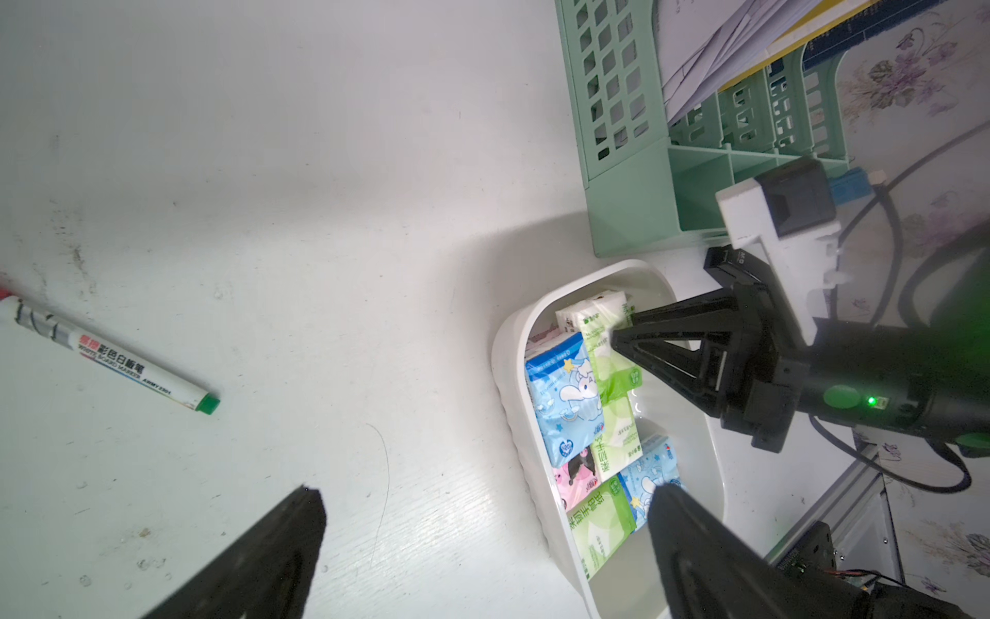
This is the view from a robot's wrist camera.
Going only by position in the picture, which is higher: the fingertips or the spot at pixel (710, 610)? the fingertips
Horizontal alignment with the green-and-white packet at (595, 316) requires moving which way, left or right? right
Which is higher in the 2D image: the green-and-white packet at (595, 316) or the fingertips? the green-and-white packet at (595, 316)
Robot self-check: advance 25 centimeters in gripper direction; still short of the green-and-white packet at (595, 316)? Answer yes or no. no
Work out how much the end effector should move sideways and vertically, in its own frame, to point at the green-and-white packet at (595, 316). right 7.8 centimeters, down 3.3 centimeters
